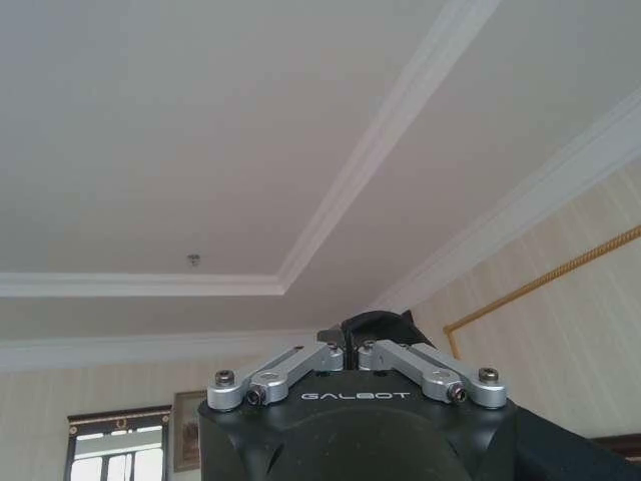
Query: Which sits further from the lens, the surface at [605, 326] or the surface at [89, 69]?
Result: The surface at [605, 326].
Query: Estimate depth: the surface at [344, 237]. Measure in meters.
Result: About 2.45 m from the camera.
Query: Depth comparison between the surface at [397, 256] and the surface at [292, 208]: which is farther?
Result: The surface at [397, 256] is the farther one.
